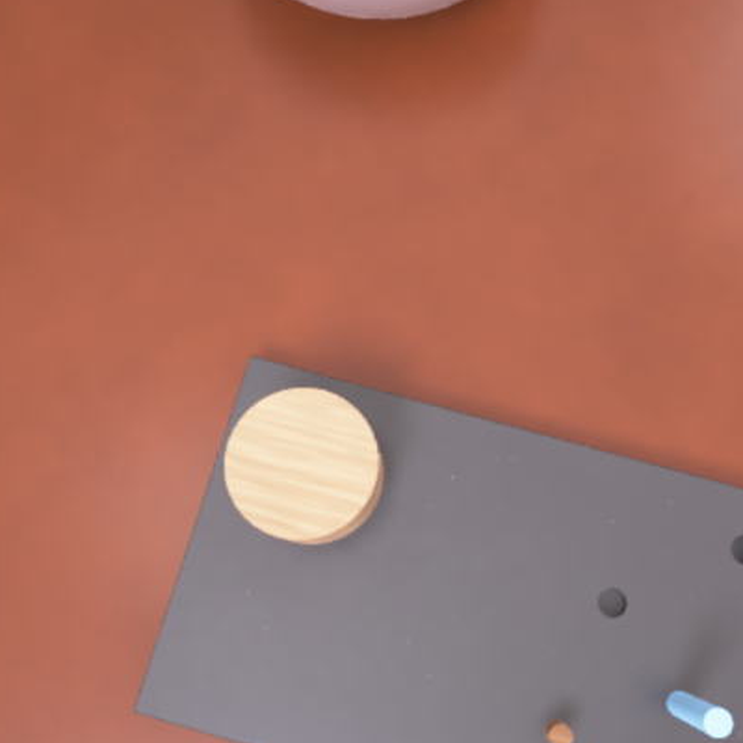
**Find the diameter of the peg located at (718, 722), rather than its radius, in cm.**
0.9

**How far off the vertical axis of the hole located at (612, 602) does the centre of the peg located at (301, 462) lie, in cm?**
11.8

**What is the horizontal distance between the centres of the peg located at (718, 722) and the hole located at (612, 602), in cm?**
4.1

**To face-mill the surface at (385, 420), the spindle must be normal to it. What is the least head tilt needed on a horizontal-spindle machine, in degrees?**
90

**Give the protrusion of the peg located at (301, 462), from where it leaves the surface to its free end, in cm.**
2.9

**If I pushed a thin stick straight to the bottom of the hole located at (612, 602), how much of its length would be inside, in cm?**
0.5

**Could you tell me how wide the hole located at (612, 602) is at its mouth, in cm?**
1.0

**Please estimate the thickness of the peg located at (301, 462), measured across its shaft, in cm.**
5.2

